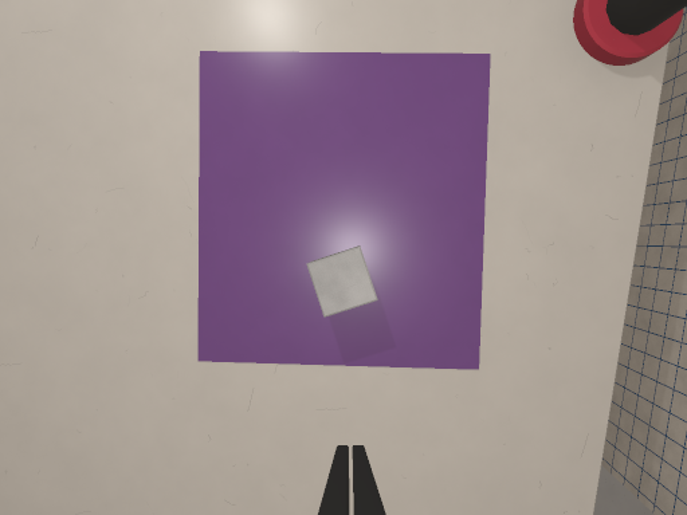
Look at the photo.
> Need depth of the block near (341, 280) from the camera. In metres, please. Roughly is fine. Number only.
0.37
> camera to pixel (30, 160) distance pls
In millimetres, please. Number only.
428
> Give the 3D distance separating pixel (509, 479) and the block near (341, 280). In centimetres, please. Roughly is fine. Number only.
27
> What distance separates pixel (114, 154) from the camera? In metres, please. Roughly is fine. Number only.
0.42
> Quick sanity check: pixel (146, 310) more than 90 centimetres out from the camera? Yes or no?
no
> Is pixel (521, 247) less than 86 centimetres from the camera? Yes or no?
yes
